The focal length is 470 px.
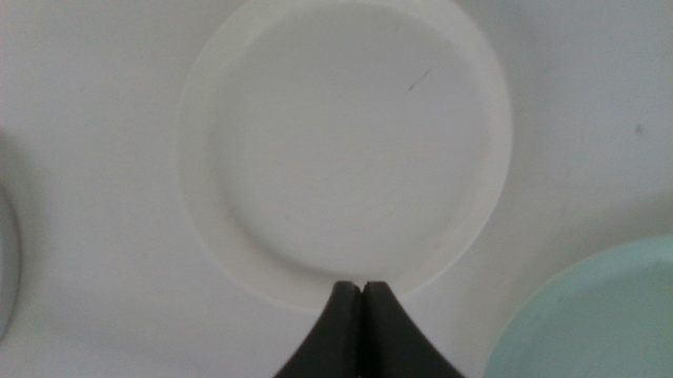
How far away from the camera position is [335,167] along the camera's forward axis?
0.261 metres

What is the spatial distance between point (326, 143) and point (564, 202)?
0.403ft

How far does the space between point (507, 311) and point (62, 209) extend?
0.278 m

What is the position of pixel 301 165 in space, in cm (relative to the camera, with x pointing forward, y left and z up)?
(26.9, 1.6, 1.5)

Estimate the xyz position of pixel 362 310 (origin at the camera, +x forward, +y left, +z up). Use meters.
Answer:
(0.099, -0.007, -0.025)

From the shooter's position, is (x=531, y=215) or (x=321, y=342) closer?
(x=321, y=342)

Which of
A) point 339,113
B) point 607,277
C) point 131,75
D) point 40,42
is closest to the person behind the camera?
point 607,277

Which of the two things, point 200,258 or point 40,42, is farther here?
point 40,42

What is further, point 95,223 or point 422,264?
point 95,223

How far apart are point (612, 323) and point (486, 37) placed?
0.147 m

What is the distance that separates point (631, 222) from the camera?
8.35 inches

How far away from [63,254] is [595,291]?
1.006 ft

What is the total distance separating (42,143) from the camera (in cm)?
32.7

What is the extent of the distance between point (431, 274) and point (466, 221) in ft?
0.105

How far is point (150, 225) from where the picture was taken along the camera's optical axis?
290 millimetres

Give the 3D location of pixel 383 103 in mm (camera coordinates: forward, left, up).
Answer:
(256, -29, 47)

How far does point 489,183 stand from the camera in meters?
0.234

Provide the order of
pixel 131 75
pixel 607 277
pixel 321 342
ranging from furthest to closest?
pixel 131 75
pixel 607 277
pixel 321 342

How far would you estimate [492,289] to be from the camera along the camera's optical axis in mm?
229

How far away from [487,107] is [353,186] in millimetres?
79

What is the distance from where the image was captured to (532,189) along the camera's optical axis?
227 mm

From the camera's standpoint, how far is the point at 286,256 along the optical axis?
0.875ft

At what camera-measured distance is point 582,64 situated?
0.225 meters
